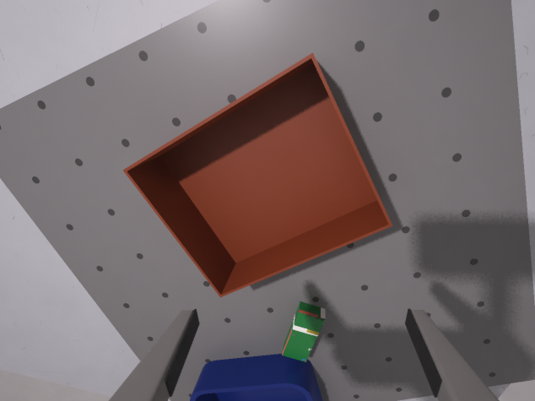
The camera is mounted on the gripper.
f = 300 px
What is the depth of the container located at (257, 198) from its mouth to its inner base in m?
0.04
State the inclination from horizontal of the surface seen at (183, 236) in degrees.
89
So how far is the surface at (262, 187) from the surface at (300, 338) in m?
0.14
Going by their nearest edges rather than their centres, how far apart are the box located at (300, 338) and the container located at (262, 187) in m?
0.06
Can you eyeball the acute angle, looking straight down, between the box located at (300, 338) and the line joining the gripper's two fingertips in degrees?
72
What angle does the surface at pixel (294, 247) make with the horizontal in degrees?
90
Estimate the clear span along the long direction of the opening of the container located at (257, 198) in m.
0.13
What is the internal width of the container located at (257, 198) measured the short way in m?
0.10
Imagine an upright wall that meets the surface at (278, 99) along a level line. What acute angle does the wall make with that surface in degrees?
90
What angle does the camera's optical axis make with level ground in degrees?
67
